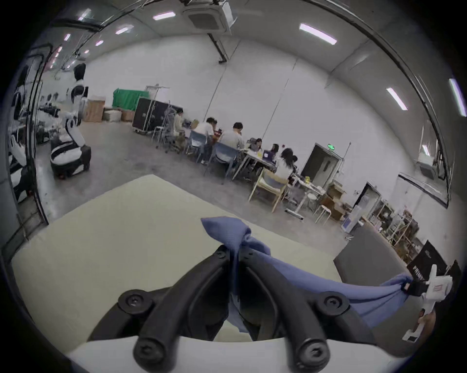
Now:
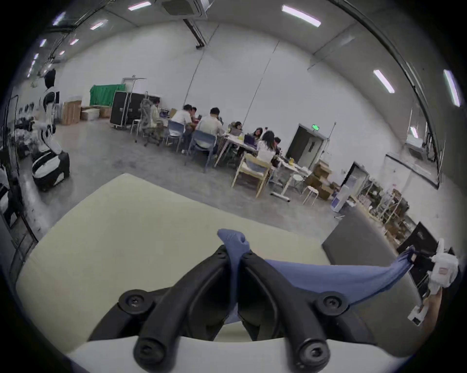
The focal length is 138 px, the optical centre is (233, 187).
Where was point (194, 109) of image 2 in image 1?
[215, 123]
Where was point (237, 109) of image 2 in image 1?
[258, 125]
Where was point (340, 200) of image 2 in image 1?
[352, 221]
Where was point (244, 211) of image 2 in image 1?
[259, 225]
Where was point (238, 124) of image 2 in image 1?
[259, 140]
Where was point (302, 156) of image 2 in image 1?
[317, 175]
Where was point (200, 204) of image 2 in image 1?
[224, 212]
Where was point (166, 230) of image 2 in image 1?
[192, 232]
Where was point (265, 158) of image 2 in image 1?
[283, 175]
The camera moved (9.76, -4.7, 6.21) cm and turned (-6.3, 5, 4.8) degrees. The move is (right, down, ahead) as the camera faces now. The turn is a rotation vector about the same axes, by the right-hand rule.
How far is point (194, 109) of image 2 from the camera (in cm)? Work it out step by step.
Same point in image 1: (215, 123)
Lens distortion: too large to triangulate
Depth by eye ~ 386.5 cm
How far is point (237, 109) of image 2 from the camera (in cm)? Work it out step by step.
Same point in image 1: (258, 125)
Lens distortion: too large to triangulate
Depth by eye ~ 482.6 cm
